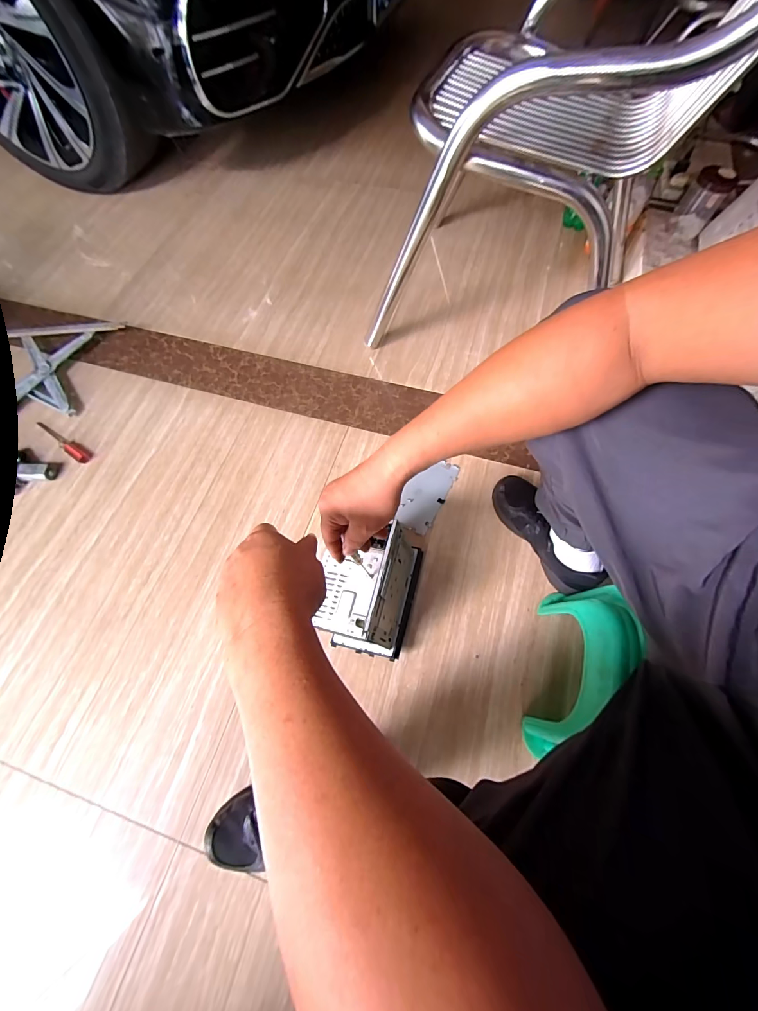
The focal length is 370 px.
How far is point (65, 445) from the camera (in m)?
0.877
